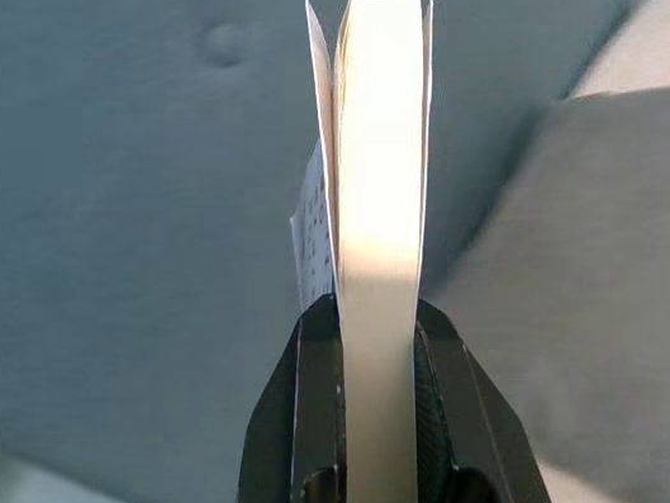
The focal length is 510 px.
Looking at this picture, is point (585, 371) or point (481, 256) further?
point (481, 256)

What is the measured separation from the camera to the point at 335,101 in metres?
0.098

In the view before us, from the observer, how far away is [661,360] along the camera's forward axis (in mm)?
320

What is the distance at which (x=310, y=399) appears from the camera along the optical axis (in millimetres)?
72

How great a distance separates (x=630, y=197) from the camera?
15.75 inches

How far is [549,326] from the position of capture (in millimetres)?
355

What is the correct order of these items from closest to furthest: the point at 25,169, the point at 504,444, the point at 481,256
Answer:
1. the point at 504,444
2. the point at 25,169
3. the point at 481,256

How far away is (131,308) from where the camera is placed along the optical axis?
31.1 centimetres

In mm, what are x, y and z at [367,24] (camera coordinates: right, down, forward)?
(6, -42, 98)

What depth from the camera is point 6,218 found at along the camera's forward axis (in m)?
0.250

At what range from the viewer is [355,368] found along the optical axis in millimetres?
82

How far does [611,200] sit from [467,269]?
119mm

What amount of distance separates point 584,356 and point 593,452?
5.6 cm

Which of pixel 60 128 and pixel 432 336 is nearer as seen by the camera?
pixel 432 336

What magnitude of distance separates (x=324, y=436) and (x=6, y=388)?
10.79 inches

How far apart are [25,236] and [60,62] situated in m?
0.086

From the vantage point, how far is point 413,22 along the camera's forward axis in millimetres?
99

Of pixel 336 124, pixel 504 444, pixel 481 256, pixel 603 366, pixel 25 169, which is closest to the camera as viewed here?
pixel 504 444

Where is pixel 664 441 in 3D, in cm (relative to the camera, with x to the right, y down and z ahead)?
(18.4, 10.6, 29.9)

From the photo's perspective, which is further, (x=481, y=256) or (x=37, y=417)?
(x=481, y=256)

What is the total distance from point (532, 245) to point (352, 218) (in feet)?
1.135

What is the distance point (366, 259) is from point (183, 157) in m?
0.251

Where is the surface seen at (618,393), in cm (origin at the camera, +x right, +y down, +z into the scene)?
(16.8, 8.4, 31.6)
